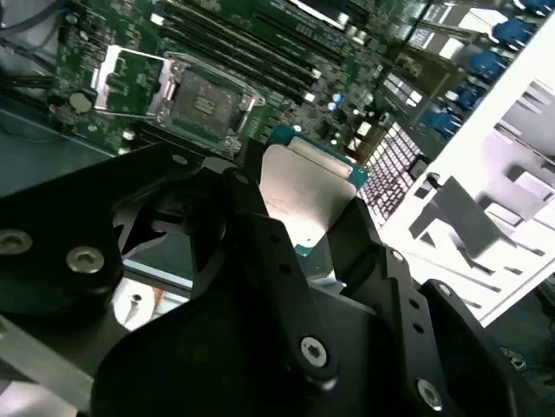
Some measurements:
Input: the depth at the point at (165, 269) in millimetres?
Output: I'd say 266 millimetres.
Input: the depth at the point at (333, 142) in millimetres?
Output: The point at (333, 142) sits about 351 millimetres away.
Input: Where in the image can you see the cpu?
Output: (307, 195)
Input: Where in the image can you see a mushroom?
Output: I don't see the mushroom anywhere in the frame.
